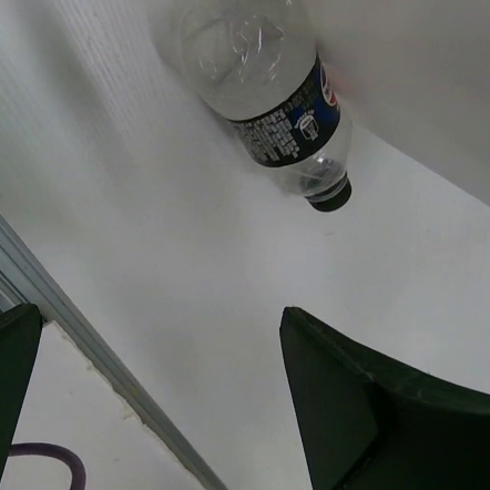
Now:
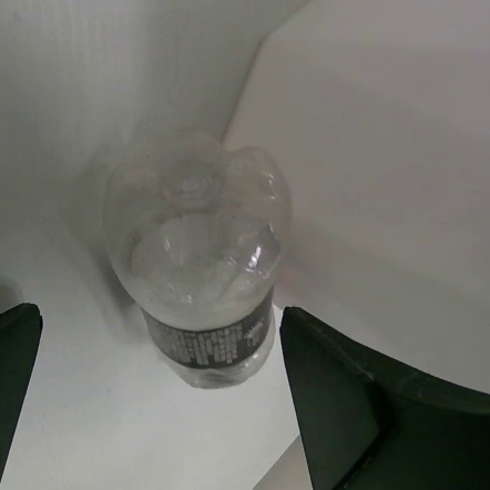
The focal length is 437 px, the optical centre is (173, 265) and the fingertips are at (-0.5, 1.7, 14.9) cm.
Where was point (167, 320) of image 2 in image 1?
[230, 114]
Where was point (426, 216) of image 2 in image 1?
out of view
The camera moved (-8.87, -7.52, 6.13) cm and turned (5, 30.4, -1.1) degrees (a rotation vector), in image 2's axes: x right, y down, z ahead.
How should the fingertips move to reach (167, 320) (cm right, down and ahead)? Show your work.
Match in image 1: (230, 114)
Lens distortion: small
With the camera's turn undone = (230, 114) rotated by (-5, -30.4, 1.1) degrees = (-8, 146)
Shift in x = -8 - 167 = -175 px
Pixels from centre = -8 - 173 = -181 px
Depth = (focal length · move right - pixels from centre · move ahead) / shift = (437 · (-8.87) - (-181) · 6.13) / (-175) = (-3876.19 - (-1109.53)) / (-175) = -2766.66 / (-175) = 15.8 cm
Right of the camera = (x - centre x) · depth / focal length = (167 - 173) · 15.8 / 437 = -0.2 cm
Down from the camera = (y - centre y) · depth / focal length = (320 - 265) · 15.8 / 437 = 2.0 cm
Offset = (right, down, depth) - fingertips = (-0.2, 2.0, 15.8) - (-0.5, 1.7, 14.9) = (0.3, 0.3, 0.9) cm
Between the fingers? yes
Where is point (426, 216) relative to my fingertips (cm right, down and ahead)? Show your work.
Match in image 1: out of view, so can't triangulate
Depth ≈ 13.2 cm
Right of the camera = (x - centre x) · depth / focal length = (426 - 173) · 13.2 / 437 = 7.6 cm
Down from the camera = (y - centre y) · depth / focal length = (216 - 265) · 13.2 / 437 = -1.5 cm
Offset = (right, down, depth) - fingertips = (7.6, -1.5, 13.2) - (-0.5, 1.7, 14.9) = (8.1, -3.2, -1.7) cm
Between the fingers? no
